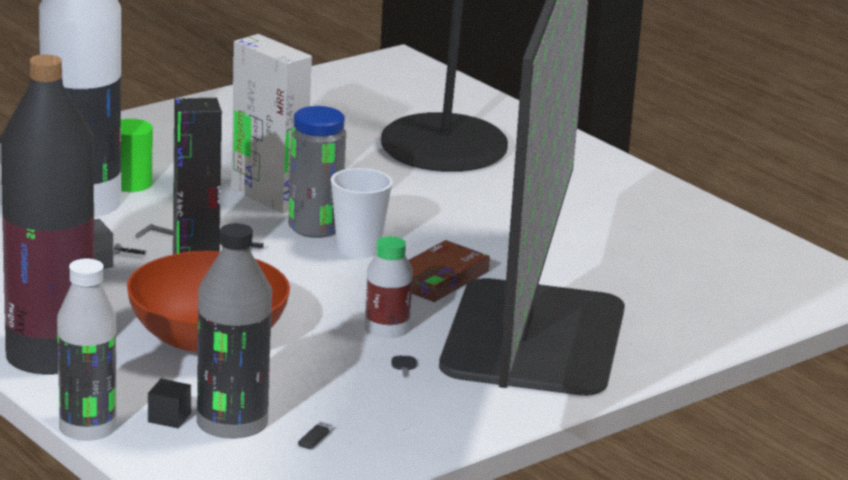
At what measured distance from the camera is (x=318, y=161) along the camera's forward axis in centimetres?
262.3

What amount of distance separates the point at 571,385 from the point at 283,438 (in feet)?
0.98

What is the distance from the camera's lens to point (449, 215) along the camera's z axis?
2.74 metres

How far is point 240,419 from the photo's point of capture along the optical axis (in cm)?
225.3

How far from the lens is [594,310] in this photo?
8.271 ft

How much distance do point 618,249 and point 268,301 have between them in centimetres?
58.6

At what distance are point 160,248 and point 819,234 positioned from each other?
2580mm

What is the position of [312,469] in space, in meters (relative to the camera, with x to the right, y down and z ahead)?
(-0.102, 0.211, 2.218)

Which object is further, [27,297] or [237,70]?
[237,70]

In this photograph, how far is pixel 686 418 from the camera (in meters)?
4.23

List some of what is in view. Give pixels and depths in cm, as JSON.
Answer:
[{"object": "jar", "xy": [315, 169], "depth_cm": 262.7}]

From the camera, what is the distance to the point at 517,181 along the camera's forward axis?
212.2 centimetres

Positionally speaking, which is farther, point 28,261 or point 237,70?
point 237,70

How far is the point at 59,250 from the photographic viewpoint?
2.30 m

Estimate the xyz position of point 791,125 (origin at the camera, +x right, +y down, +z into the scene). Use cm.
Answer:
(83.6, -26.0, 549.3)

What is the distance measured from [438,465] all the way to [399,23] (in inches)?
99.19

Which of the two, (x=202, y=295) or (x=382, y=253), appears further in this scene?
(x=382, y=253)

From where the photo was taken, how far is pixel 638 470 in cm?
405.4
